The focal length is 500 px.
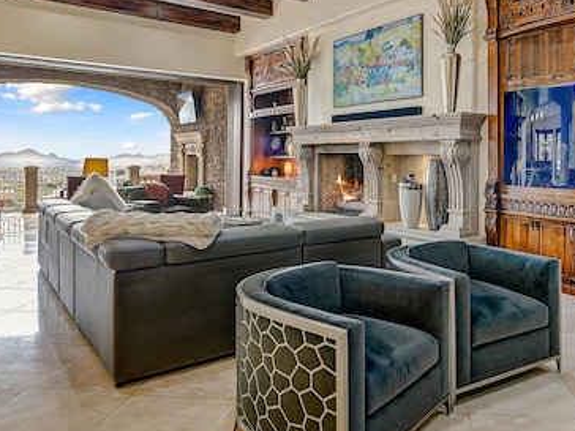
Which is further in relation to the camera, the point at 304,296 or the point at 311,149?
the point at 311,149

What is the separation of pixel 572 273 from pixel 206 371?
10.7 ft

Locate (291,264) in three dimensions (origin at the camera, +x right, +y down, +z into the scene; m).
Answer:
(0.04, 0.31, 3.20)

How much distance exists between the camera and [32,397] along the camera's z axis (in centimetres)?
258

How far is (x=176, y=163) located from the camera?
13.4 metres

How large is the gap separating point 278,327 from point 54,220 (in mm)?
2887

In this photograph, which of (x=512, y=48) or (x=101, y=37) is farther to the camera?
(x=101, y=37)

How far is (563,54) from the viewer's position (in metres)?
4.16

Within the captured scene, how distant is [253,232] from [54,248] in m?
2.12

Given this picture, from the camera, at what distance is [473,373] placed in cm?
233

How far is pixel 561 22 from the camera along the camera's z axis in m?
4.08

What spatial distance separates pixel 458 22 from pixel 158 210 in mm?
4573

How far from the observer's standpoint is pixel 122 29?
8317mm

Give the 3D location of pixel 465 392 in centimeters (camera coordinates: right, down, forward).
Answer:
(86, 85, 233)

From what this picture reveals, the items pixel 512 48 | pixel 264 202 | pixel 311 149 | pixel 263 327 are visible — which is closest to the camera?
pixel 263 327

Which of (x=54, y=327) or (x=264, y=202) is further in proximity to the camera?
(x=264, y=202)

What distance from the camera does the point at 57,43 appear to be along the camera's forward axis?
25.7ft

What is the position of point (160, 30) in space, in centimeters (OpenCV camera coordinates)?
(-210, -313, 860)

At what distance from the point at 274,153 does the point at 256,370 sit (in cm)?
740

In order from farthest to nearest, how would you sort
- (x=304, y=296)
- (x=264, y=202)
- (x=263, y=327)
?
(x=264, y=202) > (x=304, y=296) > (x=263, y=327)

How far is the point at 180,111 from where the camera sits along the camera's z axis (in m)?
12.2

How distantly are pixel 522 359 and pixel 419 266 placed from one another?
2.48 ft

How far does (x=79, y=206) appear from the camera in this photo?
453 centimetres
